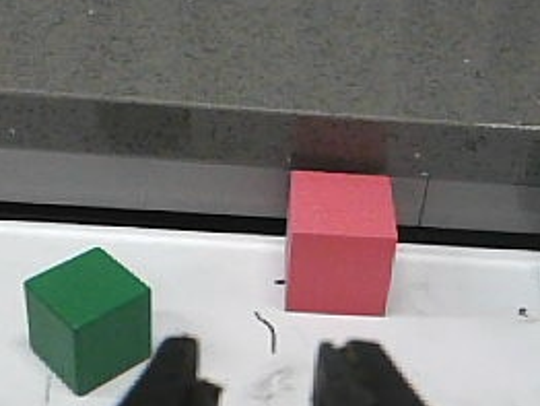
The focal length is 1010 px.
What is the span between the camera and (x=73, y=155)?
24.54 inches

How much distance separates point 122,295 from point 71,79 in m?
0.154

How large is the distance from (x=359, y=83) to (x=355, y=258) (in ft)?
0.394

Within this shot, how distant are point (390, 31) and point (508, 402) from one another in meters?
0.266

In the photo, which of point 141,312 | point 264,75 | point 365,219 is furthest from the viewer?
point 264,75

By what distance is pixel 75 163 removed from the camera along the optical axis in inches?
24.68

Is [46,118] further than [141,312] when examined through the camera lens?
Yes

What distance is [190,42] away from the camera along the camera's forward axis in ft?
2.144

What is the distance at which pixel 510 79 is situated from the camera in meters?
0.641

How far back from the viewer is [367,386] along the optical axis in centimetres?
10.4

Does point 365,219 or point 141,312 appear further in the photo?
point 365,219

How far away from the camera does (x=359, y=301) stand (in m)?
0.587

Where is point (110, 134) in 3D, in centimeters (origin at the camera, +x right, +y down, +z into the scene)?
(-9.6, -4.1, 61.0)

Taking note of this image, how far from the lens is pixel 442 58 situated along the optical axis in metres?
0.658

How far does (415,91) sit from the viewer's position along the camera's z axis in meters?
0.621

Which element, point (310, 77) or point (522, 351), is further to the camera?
point (310, 77)

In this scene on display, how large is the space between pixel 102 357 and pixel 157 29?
0.237 m

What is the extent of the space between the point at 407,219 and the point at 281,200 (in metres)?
0.082

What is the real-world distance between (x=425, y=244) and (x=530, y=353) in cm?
10.6

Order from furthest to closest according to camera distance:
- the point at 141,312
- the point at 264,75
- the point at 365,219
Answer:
1. the point at 264,75
2. the point at 365,219
3. the point at 141,312

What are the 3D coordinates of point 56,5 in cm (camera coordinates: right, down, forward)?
(-14.4, -13.4, 68.4)

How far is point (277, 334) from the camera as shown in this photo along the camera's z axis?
0.578 m

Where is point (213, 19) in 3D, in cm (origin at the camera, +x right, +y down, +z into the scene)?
(-3.8, -12.4, 68.2)
